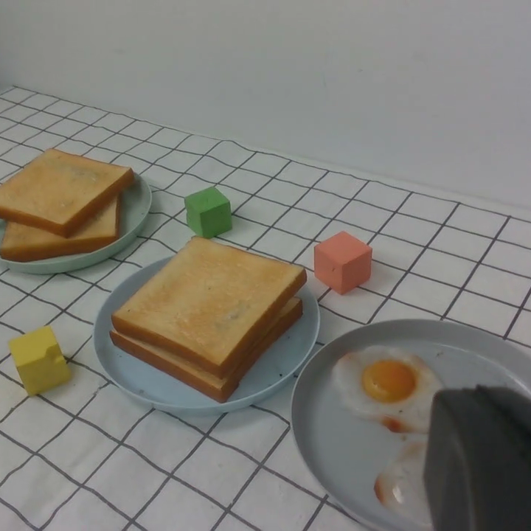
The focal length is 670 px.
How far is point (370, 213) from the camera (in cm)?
66.6
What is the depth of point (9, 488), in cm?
46.6
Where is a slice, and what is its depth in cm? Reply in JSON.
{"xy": [63, 189], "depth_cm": 70.0}
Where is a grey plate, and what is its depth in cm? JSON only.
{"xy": [348, 447], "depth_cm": 45.9}
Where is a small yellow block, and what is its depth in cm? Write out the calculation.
Position in the image: (43, 371)
Edge pixels: (28, 333), (51, 388)
Span in pixels = sqrt((51 - 28)**2 + (388 - 333)**2) = 60 px
True span ~ 4.7 cm
Depth = focal length * true span / span in pixels = 670 * 4.7 / 60 = 52.5 cm
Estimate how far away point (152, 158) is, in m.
0.797
